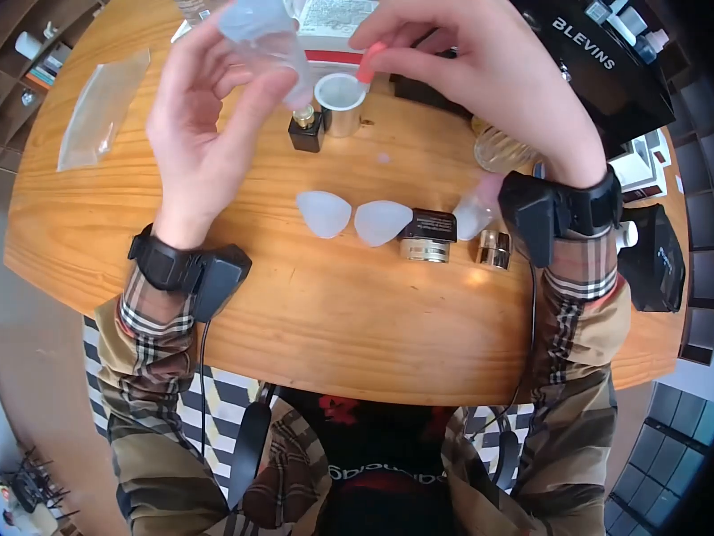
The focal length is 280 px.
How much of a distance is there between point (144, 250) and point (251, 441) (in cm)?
35.6

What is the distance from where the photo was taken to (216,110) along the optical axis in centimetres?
13.3

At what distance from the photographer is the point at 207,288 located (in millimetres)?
189

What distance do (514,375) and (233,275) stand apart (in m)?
0.308

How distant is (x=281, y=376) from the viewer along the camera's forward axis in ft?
0.815

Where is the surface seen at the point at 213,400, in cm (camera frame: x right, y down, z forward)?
(-60.0, 57.4, 96.3)

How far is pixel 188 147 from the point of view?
0.382 feet

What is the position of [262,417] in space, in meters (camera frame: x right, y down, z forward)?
(-0.149, 0.248, 0.384)

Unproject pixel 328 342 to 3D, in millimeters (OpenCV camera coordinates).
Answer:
(-26, 70, 252)

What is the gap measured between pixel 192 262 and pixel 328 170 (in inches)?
5.94

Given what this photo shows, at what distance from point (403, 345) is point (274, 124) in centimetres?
25.6

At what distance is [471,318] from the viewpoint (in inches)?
10.15

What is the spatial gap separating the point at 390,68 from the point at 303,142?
0.383 ft

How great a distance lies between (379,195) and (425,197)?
4.6 centimetres

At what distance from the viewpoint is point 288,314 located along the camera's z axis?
0.249m

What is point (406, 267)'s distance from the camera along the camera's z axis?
256 millimetres

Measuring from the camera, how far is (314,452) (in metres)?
0.302

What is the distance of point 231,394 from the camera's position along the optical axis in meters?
0.963
